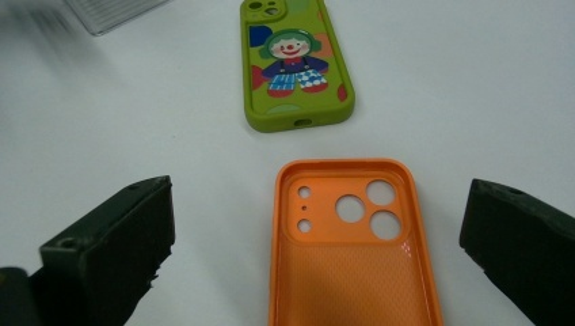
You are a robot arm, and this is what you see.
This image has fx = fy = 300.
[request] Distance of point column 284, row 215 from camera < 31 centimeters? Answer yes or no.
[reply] yes
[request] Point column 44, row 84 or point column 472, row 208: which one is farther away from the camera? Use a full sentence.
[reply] Seen from the camera, of point column 44, row 84 and point column 472, row 208 the further one is point column 44, row 84.
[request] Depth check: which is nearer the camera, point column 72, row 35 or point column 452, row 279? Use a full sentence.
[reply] Between point column 72, row 35 and point column 452, row 279, the one more in the foreground is point column 452, row 279.
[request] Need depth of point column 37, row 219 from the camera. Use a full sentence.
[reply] From the viewpoint of this photo, point column 37, row 219 is 18.3 centimeters away.
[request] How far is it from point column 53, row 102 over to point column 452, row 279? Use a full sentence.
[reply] As the crow flies, point column 53, row 102 to point column 452, row 279 is 30.6 centimeters.
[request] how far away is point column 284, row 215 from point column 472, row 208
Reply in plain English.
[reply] Straight-line distance, point column 472, row 208 to point column 284, row 215: 10.2 centimeters.
